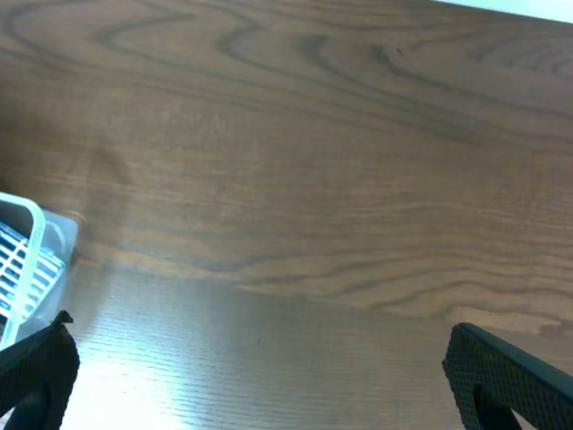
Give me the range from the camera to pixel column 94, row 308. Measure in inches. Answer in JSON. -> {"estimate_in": 15.1}
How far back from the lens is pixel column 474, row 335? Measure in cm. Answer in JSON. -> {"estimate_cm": 8.8}
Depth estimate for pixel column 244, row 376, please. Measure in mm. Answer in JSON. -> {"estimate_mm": 390}
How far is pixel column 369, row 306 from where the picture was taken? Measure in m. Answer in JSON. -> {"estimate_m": 0.407}
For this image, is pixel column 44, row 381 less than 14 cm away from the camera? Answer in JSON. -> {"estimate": true}
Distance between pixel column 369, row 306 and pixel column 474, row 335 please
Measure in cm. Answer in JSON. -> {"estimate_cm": 32.9}
